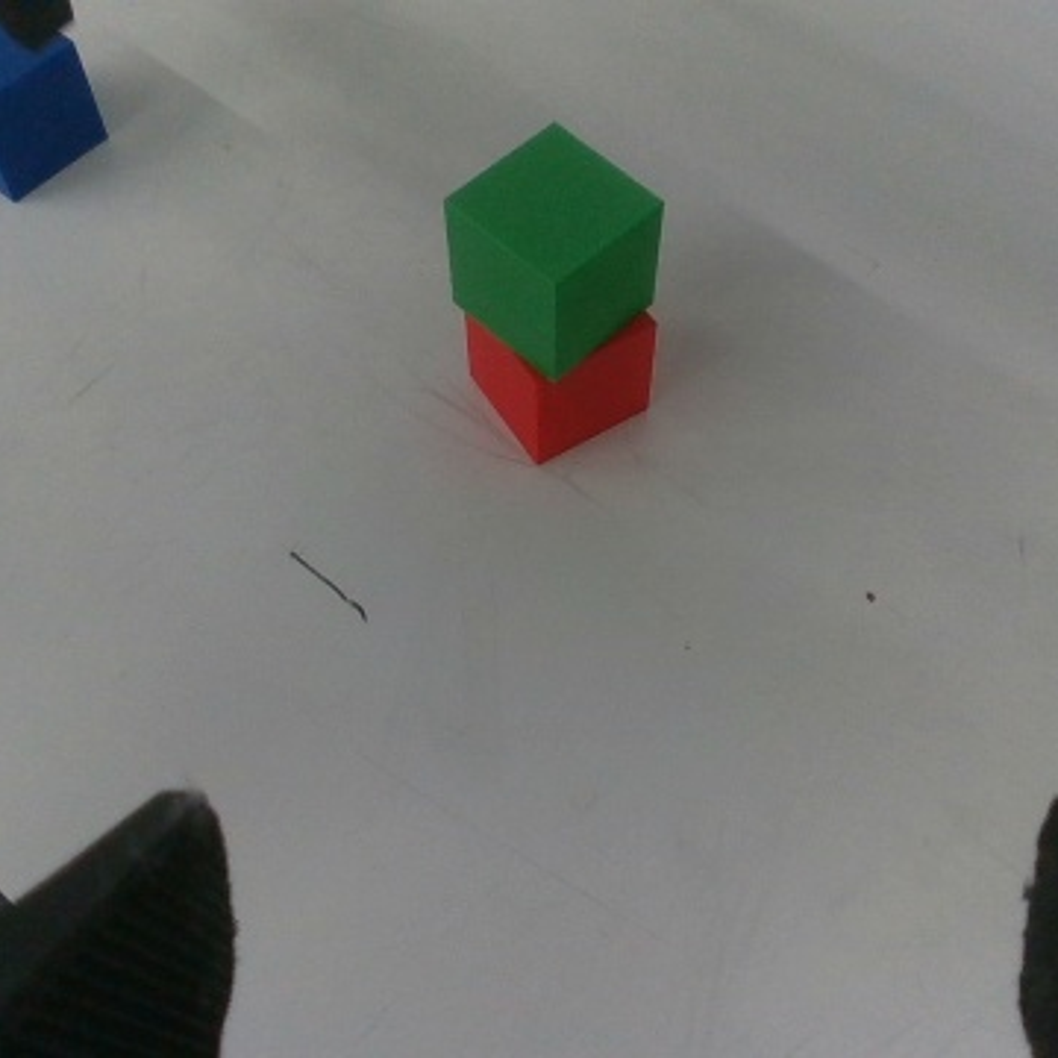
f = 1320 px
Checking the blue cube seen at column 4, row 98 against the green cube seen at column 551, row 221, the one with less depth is the green cube.
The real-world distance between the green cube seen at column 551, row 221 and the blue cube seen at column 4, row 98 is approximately 9.4 inches.
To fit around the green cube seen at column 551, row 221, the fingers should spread 2.7 inches.
